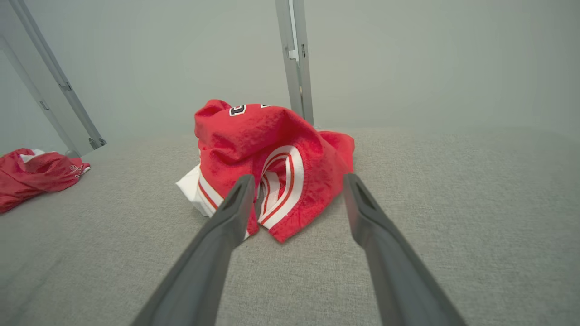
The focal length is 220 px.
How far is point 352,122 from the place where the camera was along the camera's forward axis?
2.503 feet

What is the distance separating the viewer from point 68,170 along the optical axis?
40.2 cm

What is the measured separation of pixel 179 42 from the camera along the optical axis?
28.77 inches

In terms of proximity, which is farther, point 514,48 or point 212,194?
point 514,48

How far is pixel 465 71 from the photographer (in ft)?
1.988

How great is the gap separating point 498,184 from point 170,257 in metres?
0.383

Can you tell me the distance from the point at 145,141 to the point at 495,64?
0.936 metres

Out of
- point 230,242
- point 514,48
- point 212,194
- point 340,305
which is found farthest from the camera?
point 514,48

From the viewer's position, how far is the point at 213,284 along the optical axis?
0.062m

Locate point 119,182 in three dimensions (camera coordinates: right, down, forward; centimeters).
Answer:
(-29.6, 3.5, 38.1)

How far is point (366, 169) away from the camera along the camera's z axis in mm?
312

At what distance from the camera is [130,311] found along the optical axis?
0.651 feet

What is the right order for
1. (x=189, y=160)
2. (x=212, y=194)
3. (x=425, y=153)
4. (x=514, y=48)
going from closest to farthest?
(x=212, y=194)
(x=425, y=153)
(x=189, y=160)
(x=514, y=48)

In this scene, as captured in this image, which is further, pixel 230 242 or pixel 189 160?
pixel 189 160

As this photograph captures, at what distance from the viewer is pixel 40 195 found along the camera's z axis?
395 millimetres

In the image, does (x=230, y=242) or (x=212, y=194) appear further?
(x=212, y=194)

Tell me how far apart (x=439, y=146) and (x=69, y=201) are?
61.0 centimetres

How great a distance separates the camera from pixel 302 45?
2.181 feet

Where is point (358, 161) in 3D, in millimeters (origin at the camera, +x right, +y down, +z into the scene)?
(101, -1, 331)

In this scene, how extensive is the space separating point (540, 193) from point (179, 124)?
1.016 meters

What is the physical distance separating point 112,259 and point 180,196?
0.104 m

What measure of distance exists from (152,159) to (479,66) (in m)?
0.843

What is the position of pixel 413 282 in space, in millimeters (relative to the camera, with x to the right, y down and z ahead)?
(34, 33, 60)
